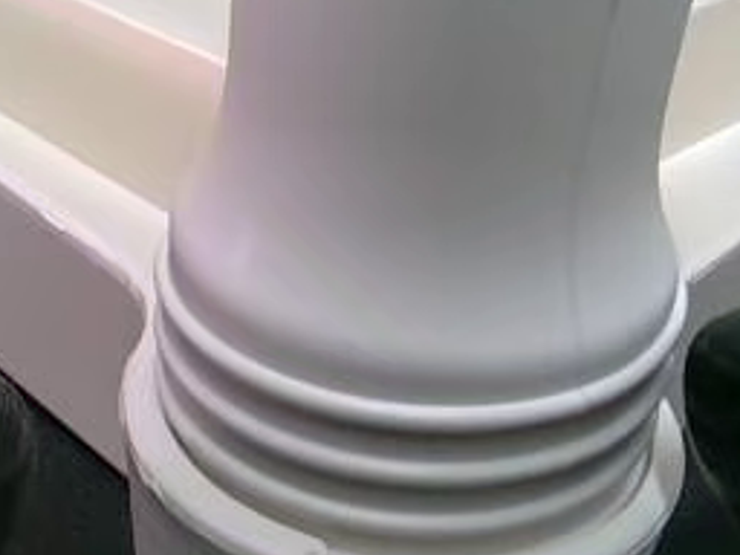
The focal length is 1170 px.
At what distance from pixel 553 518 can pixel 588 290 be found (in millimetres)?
18

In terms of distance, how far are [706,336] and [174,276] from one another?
0.134 feet

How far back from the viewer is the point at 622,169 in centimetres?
8.1

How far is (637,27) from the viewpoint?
2.98 inches

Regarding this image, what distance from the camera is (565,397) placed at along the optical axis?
3.25 inches

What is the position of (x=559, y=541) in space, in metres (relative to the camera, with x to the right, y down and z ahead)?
(0.014, 0.020, 0.090)

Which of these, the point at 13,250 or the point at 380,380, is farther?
the point at 13,250

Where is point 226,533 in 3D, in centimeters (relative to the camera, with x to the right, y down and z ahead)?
(-1.1, 1.9, 8.6)

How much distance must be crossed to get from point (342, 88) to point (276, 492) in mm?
30

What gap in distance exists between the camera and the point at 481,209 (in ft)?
0.253

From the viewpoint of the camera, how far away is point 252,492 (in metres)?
0.087

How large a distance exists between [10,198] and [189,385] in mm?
52

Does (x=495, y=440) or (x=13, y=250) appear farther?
(x=13, y=250)

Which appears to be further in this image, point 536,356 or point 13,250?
point 13,250

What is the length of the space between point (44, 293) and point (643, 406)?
7.2cm

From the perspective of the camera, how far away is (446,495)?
8.3cm

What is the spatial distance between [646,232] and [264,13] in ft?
0.103

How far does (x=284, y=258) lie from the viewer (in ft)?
0.263

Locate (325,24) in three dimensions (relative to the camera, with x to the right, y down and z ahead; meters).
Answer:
(-0.003, -0.016, 0.073)

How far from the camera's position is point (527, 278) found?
0.080m

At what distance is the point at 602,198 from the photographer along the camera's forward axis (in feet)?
0.265
